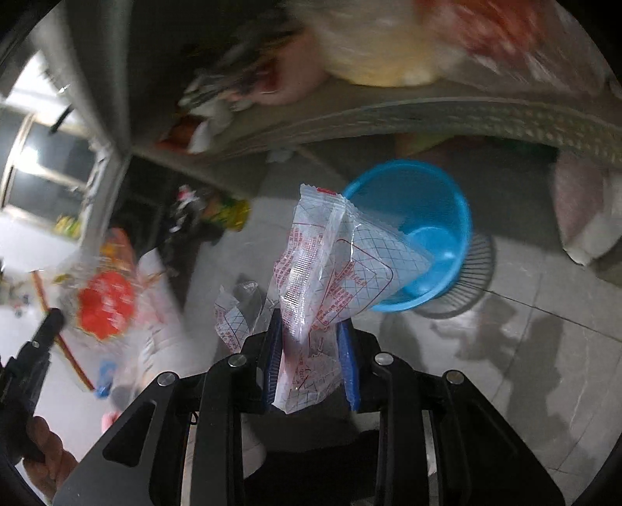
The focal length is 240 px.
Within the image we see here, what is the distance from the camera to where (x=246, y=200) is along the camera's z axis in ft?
3.82

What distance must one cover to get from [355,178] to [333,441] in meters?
0.74

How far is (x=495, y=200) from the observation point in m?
0.40

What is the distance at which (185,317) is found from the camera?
4.903ft

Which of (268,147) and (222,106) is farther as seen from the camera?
(222,106)

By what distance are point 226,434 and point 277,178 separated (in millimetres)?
1094

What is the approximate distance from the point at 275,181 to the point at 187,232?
55.8 centimetres

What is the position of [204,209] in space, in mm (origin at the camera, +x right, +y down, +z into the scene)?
(-473, -221, 1013)

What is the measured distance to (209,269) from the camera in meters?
1.34

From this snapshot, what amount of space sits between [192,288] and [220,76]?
54.96 inches

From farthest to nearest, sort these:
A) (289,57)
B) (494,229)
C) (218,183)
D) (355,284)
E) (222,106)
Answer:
(218,183)
(222,106)
(494,229)
(289,57)
(355,284)

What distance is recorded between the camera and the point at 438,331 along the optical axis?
451 mm

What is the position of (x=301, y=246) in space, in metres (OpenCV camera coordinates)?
(-0.003, -0.005, 0.111)

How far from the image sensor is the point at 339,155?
0.58 meters

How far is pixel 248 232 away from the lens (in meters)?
1.11

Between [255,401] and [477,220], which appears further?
[477,220]

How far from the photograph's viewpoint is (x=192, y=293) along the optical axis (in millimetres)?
1471

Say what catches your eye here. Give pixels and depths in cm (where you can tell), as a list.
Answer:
- clear wrapper [331, 269]
- tiled floor [544, 311]
- blue basket [432, 218]: 49.9 cm
